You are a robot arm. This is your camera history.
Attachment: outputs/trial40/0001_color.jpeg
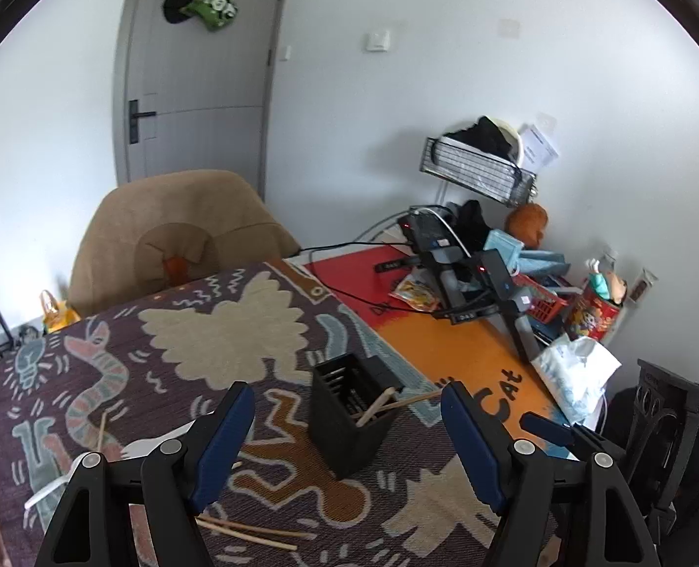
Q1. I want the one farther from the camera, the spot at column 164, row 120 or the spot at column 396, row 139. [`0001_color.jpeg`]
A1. The spot at column 164, row 120.

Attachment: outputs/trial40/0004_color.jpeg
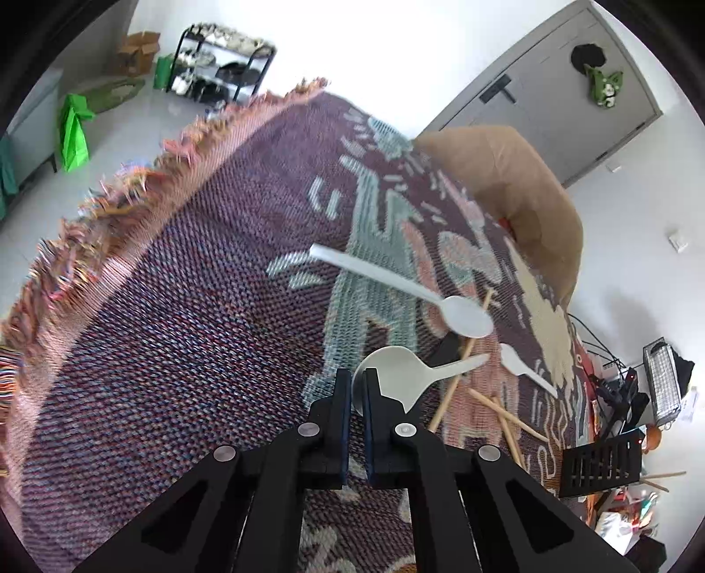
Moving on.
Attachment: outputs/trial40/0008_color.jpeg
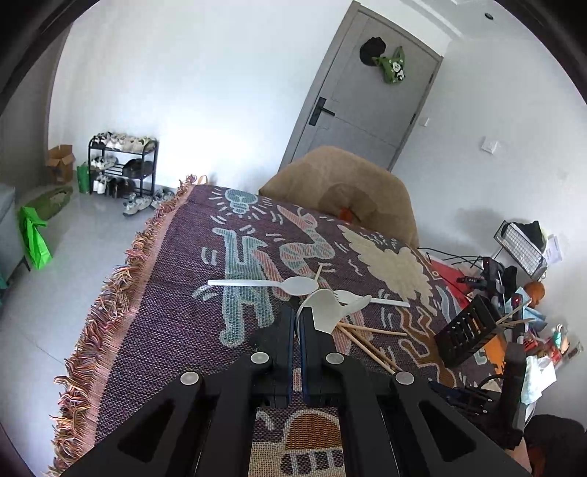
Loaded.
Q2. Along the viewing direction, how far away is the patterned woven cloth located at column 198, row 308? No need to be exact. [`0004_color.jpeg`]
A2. 11 cm.

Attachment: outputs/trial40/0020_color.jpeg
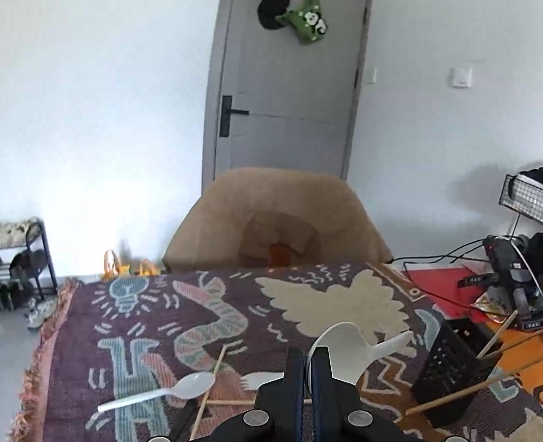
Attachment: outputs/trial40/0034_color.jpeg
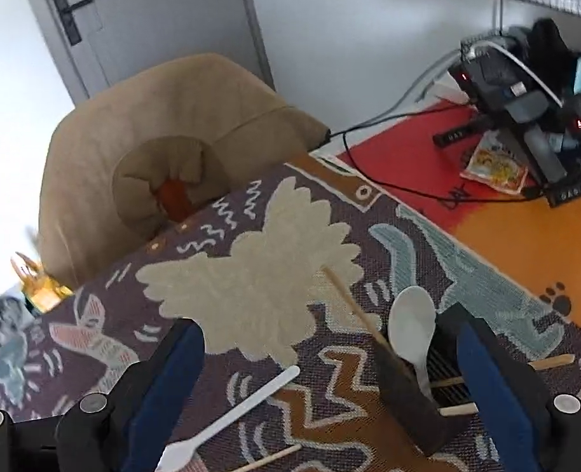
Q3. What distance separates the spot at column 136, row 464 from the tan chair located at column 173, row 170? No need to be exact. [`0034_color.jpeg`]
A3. 65 cm.

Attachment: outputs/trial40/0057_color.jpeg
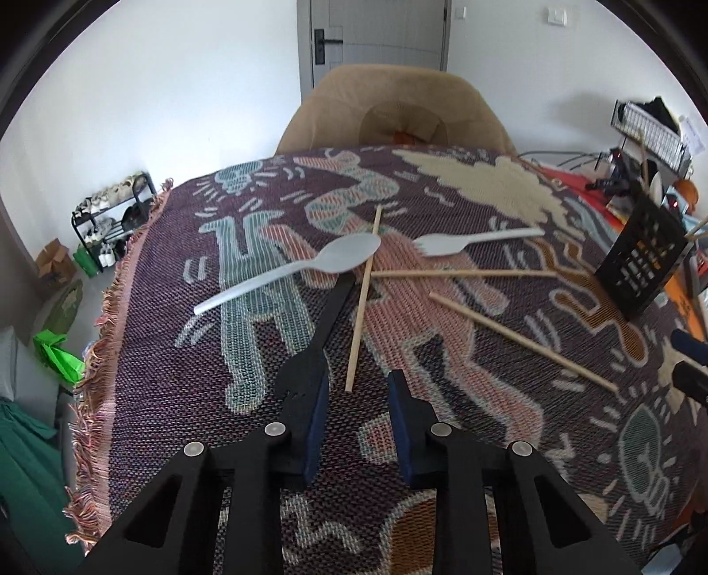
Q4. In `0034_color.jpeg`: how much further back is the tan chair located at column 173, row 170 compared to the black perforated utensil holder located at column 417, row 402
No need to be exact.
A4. 46 cm.

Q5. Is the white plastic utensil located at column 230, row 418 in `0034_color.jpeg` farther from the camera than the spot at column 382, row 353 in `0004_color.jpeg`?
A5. Yes.

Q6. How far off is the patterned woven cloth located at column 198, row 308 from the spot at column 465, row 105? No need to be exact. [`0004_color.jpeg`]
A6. 162 cm.

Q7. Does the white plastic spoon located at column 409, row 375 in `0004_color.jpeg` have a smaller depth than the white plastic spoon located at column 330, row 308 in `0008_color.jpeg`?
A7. Yes.

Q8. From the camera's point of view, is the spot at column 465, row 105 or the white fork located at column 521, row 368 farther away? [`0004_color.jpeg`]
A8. The spot at column 465, row 105.

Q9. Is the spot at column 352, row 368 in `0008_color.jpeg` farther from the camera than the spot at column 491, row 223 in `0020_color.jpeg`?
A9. No.

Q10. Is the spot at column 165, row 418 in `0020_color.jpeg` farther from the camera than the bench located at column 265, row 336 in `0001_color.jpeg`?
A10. No.

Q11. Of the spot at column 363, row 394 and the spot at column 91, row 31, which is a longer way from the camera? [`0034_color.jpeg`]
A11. The spot at column 91, row 31.

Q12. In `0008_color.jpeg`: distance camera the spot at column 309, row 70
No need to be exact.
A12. 120 cm.

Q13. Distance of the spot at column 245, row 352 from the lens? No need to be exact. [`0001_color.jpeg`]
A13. 41 cm.

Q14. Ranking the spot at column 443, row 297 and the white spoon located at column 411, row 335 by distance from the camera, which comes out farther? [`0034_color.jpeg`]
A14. The spot at column 443, row 297.

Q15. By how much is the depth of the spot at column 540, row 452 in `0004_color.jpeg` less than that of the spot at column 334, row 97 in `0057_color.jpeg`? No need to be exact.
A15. 26 cm.

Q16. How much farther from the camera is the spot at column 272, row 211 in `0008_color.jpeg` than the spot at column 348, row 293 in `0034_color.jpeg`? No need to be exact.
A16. 8 cm.

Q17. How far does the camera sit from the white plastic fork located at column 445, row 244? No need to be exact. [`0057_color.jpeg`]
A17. 23 cm.

